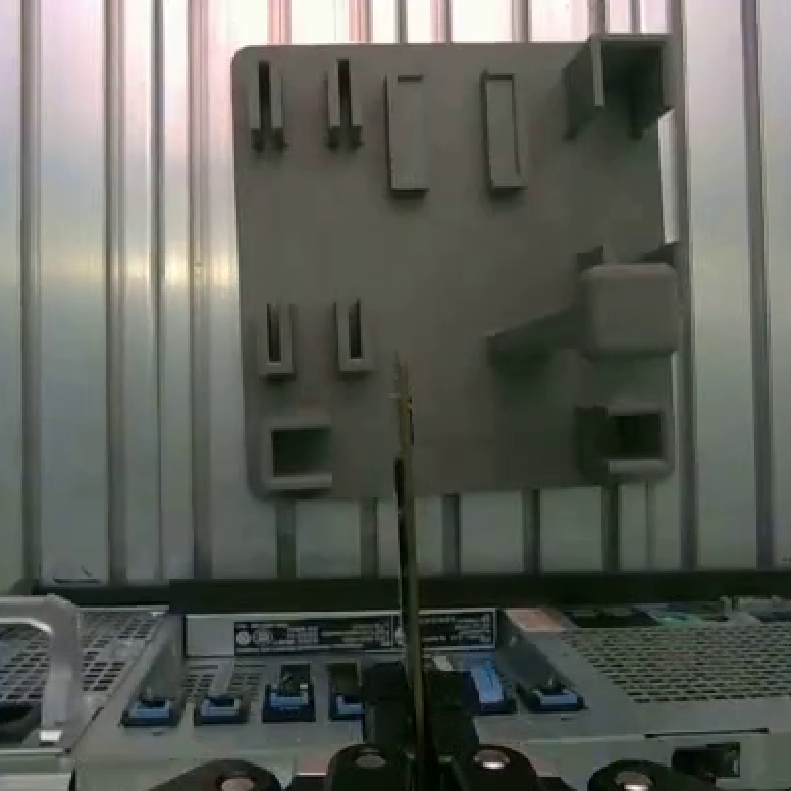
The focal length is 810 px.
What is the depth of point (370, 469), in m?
0.381
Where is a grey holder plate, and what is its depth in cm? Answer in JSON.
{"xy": [435, 194], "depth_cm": 38.5}
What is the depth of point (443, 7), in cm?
40.0
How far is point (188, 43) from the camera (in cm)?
39.0
